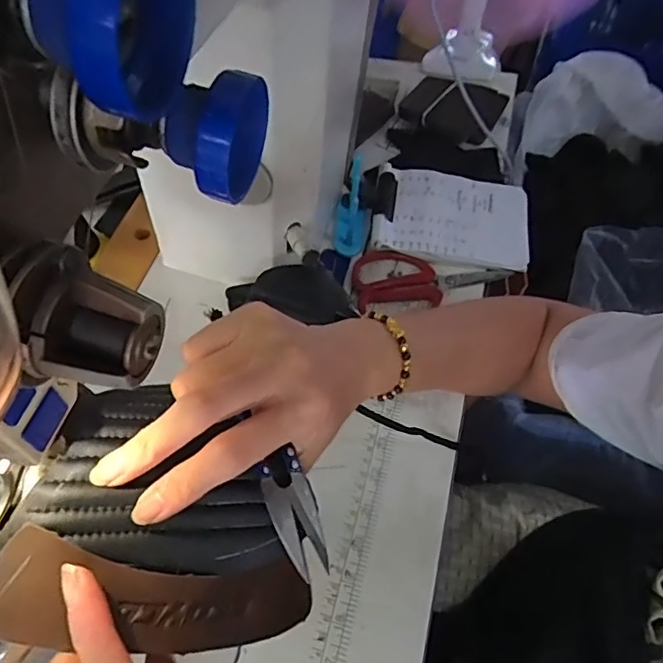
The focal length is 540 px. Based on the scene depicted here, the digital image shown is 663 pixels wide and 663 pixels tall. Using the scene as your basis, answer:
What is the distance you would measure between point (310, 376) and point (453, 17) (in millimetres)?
844

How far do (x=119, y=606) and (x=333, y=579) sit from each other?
19.0 centimetres

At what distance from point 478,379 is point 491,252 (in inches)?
5.97

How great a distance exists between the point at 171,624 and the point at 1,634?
0.06 metres

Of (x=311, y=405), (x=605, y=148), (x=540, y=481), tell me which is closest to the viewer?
(x=311, y=405)

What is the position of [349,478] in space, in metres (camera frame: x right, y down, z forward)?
(0.013, 0.110, 0.403)

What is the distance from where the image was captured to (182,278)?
48.1 centimetres

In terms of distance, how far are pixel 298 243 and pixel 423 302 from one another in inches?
5.26

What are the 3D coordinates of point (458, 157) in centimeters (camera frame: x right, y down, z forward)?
(13.3, -18.2, 56.2)

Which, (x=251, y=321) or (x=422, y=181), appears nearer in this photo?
(x=251, y=321)

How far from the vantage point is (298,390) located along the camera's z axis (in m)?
0.23

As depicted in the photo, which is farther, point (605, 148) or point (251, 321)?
point (605, 148)

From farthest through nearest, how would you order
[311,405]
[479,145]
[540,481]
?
[540,481]
[479,145]
[311,405]

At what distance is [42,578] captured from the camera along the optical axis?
190mm

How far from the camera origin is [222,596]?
0.23m

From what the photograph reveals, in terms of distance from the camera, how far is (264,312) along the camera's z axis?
0.830 feet

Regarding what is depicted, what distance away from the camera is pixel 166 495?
0.21m

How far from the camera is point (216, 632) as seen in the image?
8.69 inches

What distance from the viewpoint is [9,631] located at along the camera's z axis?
7.17 inches

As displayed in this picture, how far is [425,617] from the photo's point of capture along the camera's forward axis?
13.57 inches

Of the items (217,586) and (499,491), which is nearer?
(217,586)

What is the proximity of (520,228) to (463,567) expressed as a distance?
0.32 meters

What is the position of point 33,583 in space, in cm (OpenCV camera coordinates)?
(-10.4, 8.8, 18.9)
